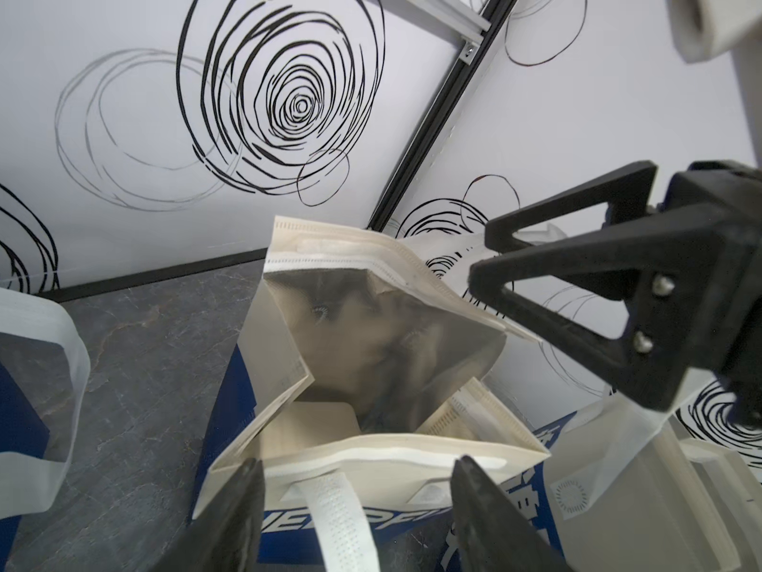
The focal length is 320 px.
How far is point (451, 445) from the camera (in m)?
0.14
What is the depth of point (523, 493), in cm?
30.7
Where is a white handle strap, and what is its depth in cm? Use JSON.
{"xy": [335, 509], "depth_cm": 12.6}
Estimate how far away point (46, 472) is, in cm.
15.4
